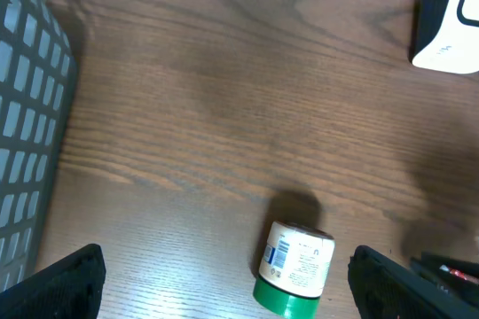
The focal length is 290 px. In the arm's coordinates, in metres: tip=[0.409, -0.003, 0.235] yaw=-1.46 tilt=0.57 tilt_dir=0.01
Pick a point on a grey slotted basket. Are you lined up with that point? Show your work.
Grey slotted basket: at (8, 69)
Spot straight below the gripper: (209, 210)
Offset right in the picture ≈ -0.147 m
Offset up in the picture ≈ 0.107 m
Picture right, in the arm's axes = (cos(yaw), sin(yaw)) = (cos(-1.46), sin(-1.46)) = (0.111, -0.994)
Picture up, in the arm's axes = (-sin(yaw), cos(yaw)) = (0.994, 0.111)
Move = offset right × picture right + offset up × picture up = -0.147 × (0.111, -0.994) + 0.107 × (0.994, 0.111) = (0.090, 0.158) m
New position = tip + move = (0.409, -0.003) + (0.090, 0.158) = (0.499, 0.155) m
Distance to move = √(0.090² + 0.158²) = 0.182 m
Lined up (within 0.02 m)? 0.182 ≥ 0.02, so no
